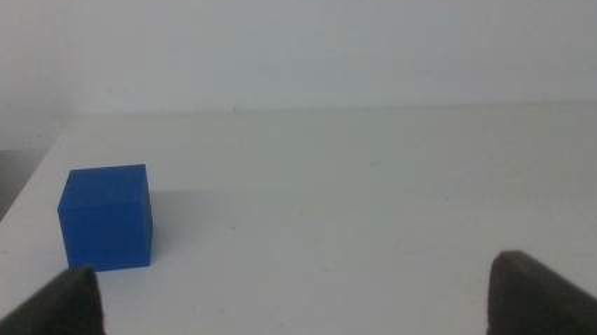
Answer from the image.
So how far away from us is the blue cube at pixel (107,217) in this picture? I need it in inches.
~15.8in
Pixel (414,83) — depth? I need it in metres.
~0.643m
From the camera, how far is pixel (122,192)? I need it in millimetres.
~406mm
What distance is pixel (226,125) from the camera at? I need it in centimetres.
~63.1cm
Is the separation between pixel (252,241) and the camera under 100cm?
Yes
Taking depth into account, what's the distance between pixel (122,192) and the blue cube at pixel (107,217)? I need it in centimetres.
~1.9cm
